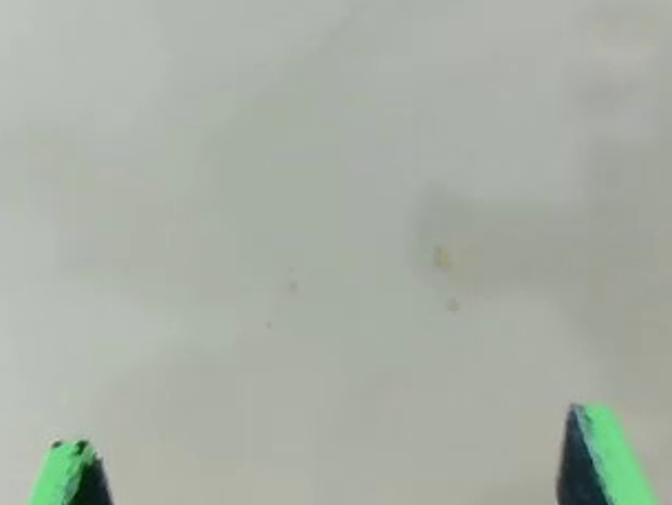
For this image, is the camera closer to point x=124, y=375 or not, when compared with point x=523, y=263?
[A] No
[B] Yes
A
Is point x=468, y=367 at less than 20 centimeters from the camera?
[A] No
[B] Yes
A
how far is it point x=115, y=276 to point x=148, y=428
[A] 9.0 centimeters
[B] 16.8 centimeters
A
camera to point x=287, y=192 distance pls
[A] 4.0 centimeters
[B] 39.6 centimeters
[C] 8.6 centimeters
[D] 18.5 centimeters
B
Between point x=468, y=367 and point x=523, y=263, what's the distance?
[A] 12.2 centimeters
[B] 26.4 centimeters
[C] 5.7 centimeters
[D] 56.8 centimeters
C
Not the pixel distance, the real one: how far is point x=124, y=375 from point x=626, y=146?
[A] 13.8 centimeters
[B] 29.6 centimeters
B
